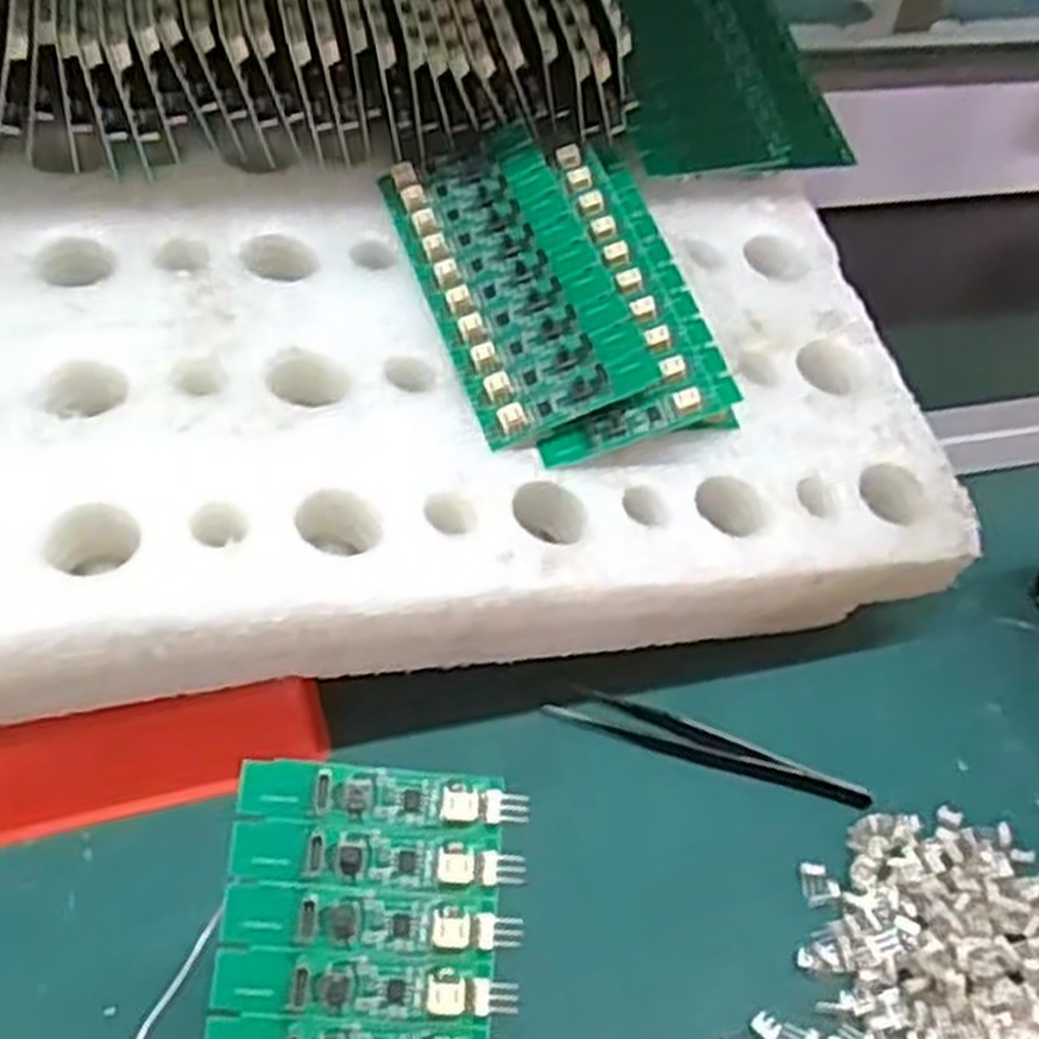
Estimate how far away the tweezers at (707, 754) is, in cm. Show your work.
Edges: (543, 705), (872, 803)
True span across the view ~ 12.5 cm
Apparent span = sqrt((872 - 543)**2 + (803 - 705)**2) = 343 px
Focal length ~ 1080 px
Distance from the camera = focal length * true span / apparent span = 1080 * 12.5 / 343 = 39.4 cm
